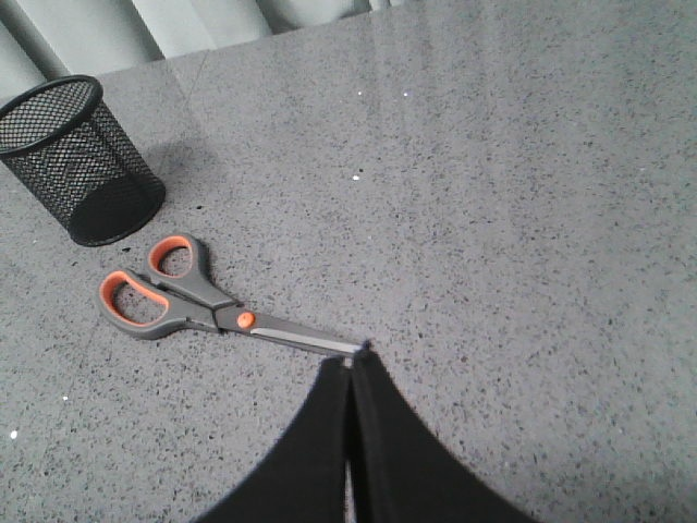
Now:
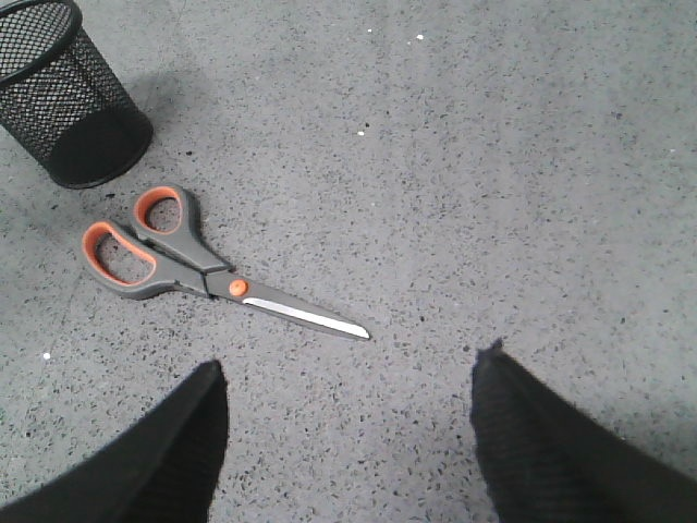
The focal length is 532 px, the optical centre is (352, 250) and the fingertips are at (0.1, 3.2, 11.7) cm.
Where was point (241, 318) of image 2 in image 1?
[249, 349]
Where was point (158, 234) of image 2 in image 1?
[170, 278]
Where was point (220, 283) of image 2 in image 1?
[228, 317]
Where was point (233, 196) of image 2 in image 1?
[240, 241]
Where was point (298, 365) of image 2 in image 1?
[305, 387]
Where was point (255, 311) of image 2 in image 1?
[262, 341]
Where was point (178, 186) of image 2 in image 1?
[188, 235]
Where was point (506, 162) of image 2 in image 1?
[490, 192]
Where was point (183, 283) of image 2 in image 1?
[194, 320]
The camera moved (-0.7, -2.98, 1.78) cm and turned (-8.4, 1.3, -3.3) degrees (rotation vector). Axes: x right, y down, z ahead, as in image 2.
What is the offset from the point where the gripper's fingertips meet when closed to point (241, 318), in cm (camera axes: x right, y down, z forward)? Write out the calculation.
Match in image 1: (249, 349)
Lens distortion: small
Without the rotation = (249, 349) rotated by (8.4, -1.3, 3.3) degrees = (235, 264)
Disparity in y = 264 - 318 = -54 px
Pixels from centre = 264 - 250 = 14 px
Depth = (focal length * move down - pixels from centre * move ahead) / disparity = (532 * (-2.98) - 14 * 1.78) / (-54) = (-1585.36 - 24.92) / (-54) = -1610.28 / (-54) = 29.8 cm
Right of the camera = (x - centre x) * depth / focal length = (241 - 352) * 29.8 / 532 = -6.2 cm
Down from the camera = (y - centre y) * depth / focal length = (318 - 250) * 29.8 / 532 = 3.8 cm
Offset = (right, down, depth) - fingertips = (-6.2, 3.8, 29.8) - (0.1, 3.2, 11.7) = (-6.3, 0.6, 18.1) cm
If I closed now, would that point be between the fingertips? no
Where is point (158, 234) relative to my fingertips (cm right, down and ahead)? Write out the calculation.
Match in image 1: (170, 278)
Lens distortion: small
Without the rotation = (170, 278) rotated by (8.4, -1.3, 3.3) degrees = (156, 189)
Disparity in y = 189 - 234 = -45 px
Pixels from centre = 189 - 250 = -61 px
Depth = (focal length * move down - pixels from centre * move ahead) / disparity = (532 * (-2.98) - (-61) * 1.78) / (-45) = (-1585.36 - (-108.58)) / (-45) = -1476.78 / (-45) = 32.8 cm
Right of the camera = (x - centre x) * depth / focal length = (158 - 352) * 32.8 / 532 = -12.0 cm
Down from the camera = (y - centre y) * depth / focal length = (234 - 250) * 32.8 / 532 = -1.0 cm
Offset = (right, down, depth) - fingertips = (-12.0, -1.0, 32.8) - (0.1, 3.2, 11.7) = (-12.1, -4.2, 21.1) cm
If I closed now, would that point be between the fingertips? no
